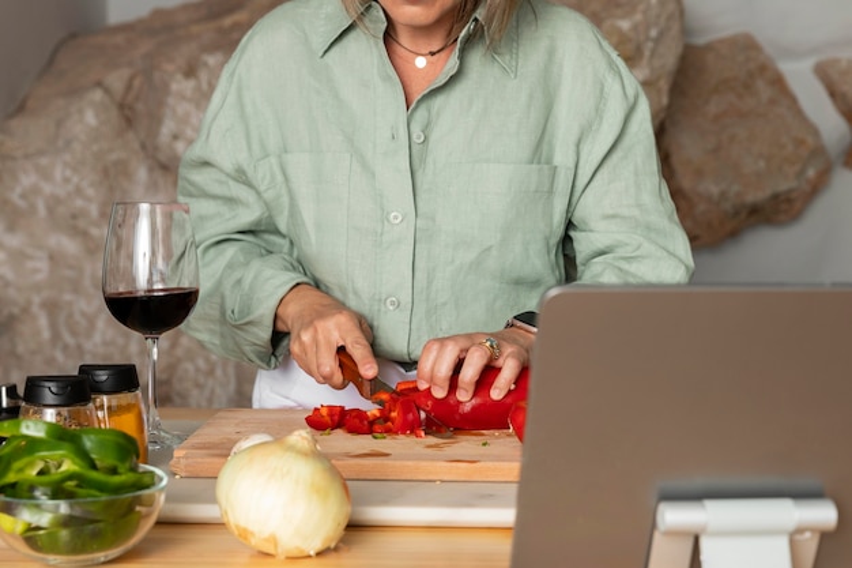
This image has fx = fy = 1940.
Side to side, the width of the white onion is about 0.10 m.
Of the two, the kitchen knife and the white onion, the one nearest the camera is the white onion.
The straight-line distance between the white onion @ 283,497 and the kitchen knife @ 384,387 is 0.45 m.
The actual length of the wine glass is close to 0.21 m.
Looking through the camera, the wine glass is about 1.63 m away.
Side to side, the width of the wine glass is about 0.08 m.
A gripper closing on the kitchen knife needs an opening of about 0.02 m.
